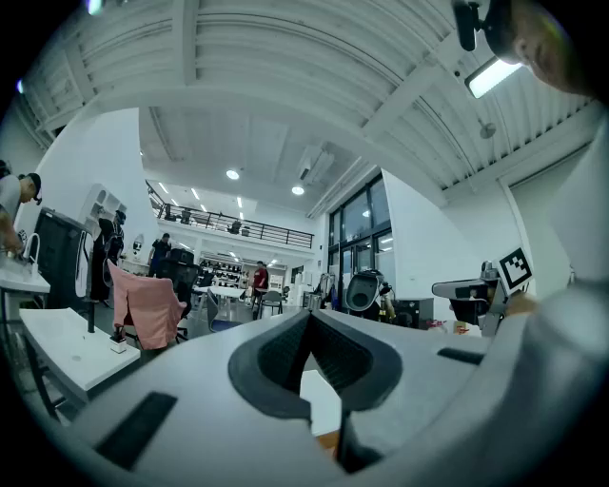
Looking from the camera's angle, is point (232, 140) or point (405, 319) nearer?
point (405, 319)

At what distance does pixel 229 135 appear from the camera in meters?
4.204

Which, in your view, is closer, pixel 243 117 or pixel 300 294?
pixel 243 117

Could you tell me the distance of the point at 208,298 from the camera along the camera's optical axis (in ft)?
3.856

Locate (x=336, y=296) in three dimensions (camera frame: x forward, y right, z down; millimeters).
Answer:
(4711, 1015, 1933)

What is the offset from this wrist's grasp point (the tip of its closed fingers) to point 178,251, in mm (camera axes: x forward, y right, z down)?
(1183, -1447, 73)

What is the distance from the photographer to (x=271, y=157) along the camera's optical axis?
5.239 m

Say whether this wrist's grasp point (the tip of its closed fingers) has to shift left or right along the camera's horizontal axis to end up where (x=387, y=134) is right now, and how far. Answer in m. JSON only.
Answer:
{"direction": "right", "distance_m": 0.890}

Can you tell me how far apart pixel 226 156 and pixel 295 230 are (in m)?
4.590

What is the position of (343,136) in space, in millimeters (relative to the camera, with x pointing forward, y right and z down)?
(1198, 360, -1014)

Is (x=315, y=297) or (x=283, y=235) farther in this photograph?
(x=283, y=235)

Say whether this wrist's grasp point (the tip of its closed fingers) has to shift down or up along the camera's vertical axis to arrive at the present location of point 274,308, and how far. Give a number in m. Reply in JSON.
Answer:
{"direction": "down", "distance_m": 2.304}

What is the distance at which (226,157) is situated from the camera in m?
5.070

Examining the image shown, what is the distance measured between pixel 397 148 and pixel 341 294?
4492 mm

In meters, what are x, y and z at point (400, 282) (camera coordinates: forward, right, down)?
(2.576, 1.901, 0.853)

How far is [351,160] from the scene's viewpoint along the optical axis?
4878 mm

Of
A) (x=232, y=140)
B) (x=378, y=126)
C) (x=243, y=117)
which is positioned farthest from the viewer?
(x=232, y=140)

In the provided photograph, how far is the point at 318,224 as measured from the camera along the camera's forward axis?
710.9 cm

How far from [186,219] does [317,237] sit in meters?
6.147

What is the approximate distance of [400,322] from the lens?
165.4 centimetres

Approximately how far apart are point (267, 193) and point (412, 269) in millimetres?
6642

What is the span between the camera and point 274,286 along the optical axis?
748.4 cm

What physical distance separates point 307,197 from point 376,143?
19.532ft

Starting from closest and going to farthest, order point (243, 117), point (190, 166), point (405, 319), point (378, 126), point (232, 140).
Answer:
point (378, 126), point (405, 319), point (243, 117), point (232, 140), point (190, 166)

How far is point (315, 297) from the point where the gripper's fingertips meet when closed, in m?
5.167

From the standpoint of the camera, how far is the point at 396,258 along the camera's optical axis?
9.169 ft

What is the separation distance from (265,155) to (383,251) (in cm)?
548.5
